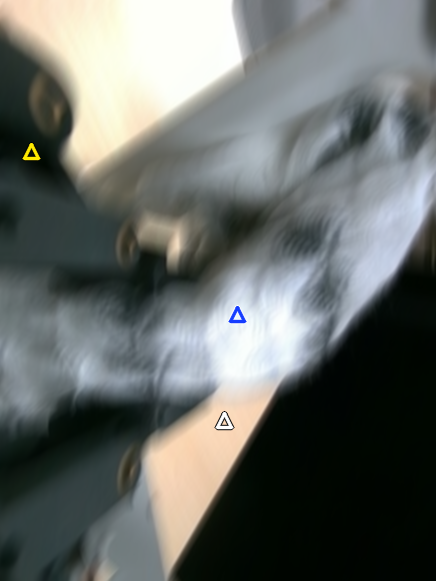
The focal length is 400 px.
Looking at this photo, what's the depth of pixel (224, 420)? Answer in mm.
543 millimetres
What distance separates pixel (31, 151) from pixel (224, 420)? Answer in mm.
524 millimetres
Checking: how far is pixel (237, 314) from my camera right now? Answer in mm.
75 millimetres
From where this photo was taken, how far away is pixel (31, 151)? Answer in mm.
62 millimetres
